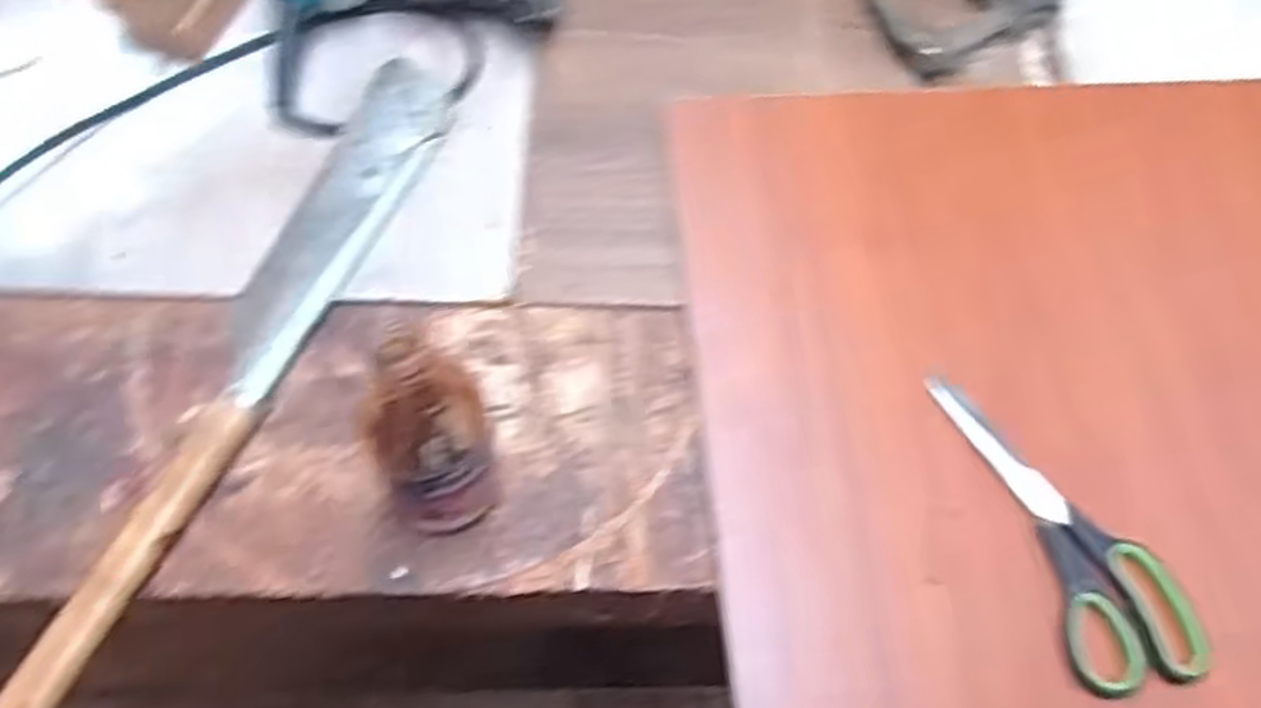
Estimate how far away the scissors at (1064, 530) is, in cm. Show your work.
Opposite edges: (941, 378), (1107, 698)
Real size parallel to the image plane ≈ 19.5 cm
Size in the image = √((1107 − 941)² + (698 − 378)²) = 360 px
Focal length ≈ 970 px
Distance from the camera = focal length × real size / size in the image = 970 × 19.5 / 360 = 52.5 cm
